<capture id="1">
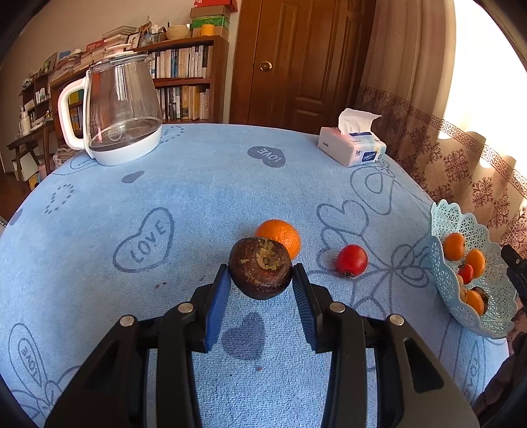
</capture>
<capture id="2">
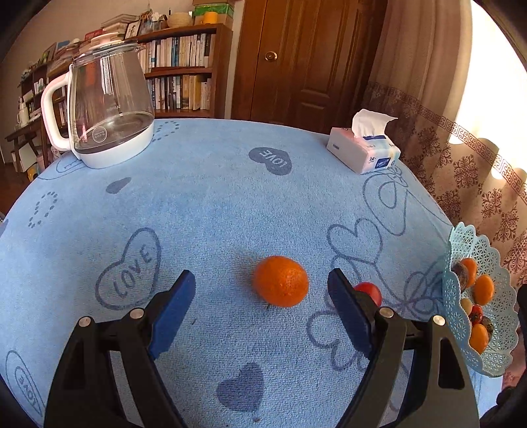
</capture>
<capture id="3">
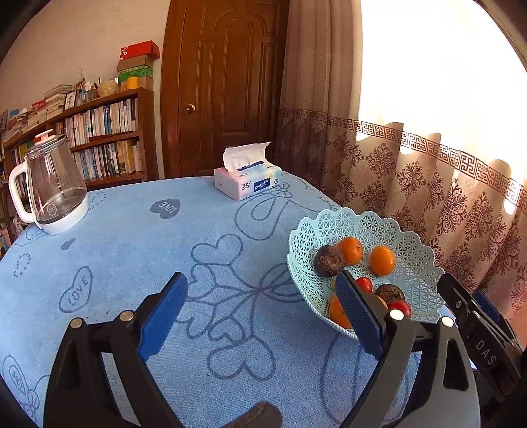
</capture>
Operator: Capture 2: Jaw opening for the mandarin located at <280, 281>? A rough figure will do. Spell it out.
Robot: Four centimetres.
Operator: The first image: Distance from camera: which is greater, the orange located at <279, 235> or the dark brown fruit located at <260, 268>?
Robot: The orange.
